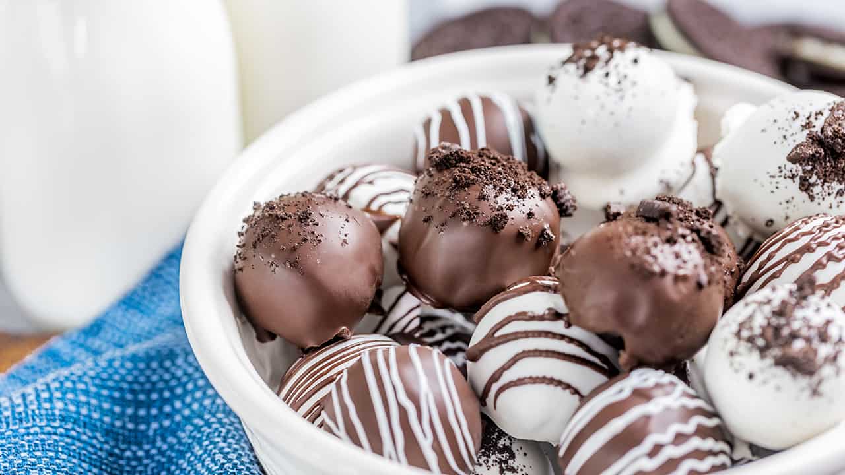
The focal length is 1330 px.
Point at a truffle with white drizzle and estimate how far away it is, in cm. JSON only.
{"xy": [645, 429], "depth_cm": 22.4}
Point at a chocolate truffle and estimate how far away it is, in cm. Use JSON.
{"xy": [651, 280], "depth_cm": 22.4}
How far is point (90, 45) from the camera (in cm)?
31.4
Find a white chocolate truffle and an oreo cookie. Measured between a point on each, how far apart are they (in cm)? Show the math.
White chocolate truffle: pixel (617, 123), depth ≈ 27.7 cm
Oreo cookie: pixel (478, 32), depth ≈ 43.8 cm
Offset across the image ≈ 4.9 cm
Depth offset = 43.8 - 27.7 = 16.1 cm
Straight-line distance = sqrt(offset across the image^2 + depth offset^2) = sqrt(4.9^2 + 16.1^2) = 16.8 cm
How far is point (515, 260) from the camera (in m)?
0.251
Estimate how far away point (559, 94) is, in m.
0.281
